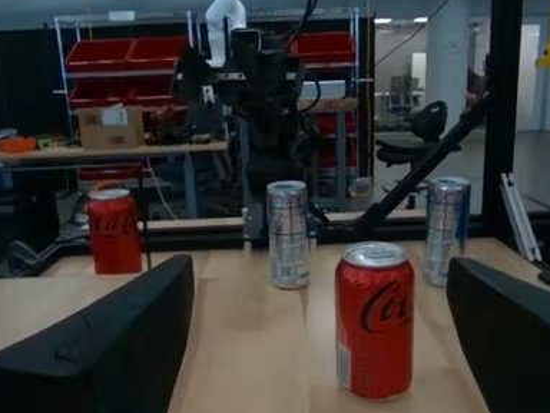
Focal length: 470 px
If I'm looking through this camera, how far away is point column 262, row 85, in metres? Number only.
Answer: 0.57
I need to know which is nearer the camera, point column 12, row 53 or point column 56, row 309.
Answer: point column 56, row 309
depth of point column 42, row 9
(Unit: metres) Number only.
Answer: 4.75
